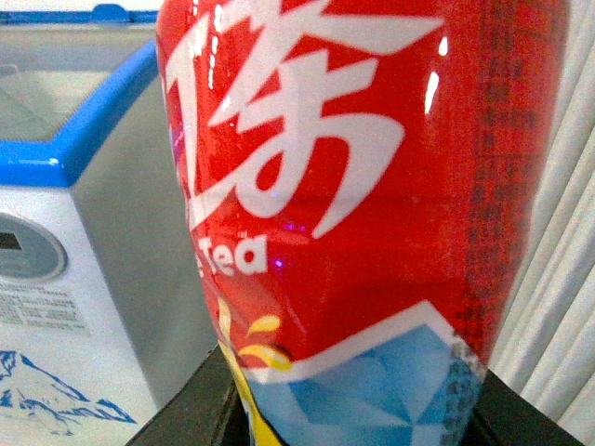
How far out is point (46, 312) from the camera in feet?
1.189

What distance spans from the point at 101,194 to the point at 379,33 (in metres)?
0.315

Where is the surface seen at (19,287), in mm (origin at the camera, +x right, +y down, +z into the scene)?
(-261, 56, 343)

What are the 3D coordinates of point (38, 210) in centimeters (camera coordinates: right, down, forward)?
(-20.5, -1.4, 29.0)

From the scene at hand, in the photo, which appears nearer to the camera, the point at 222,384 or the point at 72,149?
the point at 222,384

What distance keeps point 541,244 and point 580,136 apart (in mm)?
124

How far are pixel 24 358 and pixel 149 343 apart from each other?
0.461ft

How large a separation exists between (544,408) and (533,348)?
0.213 feet

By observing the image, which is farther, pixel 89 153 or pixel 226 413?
pixel 89 153

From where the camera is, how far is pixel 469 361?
0.214ft

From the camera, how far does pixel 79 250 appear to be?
31.3 centimetres

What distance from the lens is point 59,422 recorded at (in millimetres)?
484

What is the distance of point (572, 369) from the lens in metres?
0.375

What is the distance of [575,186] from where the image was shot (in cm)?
37.7

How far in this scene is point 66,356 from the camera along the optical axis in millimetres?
402

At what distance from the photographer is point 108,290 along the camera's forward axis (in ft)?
1.111
